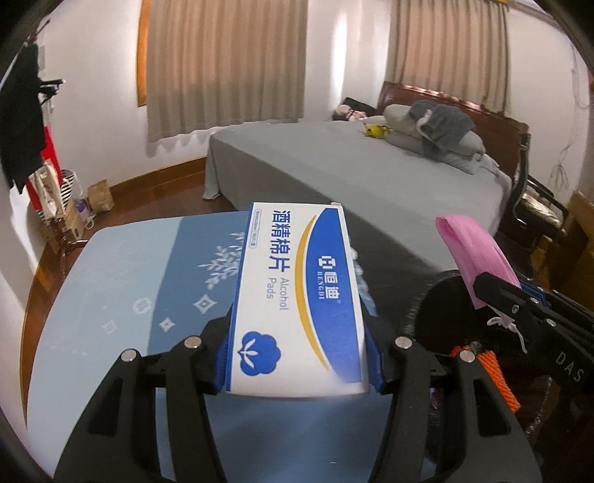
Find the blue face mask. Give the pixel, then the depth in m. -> I don't see the blue face mask anywhere in the frame.
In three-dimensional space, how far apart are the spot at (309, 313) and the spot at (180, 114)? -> Approx. 2.08m.
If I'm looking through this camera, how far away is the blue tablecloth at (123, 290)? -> Approx. 0.28m.
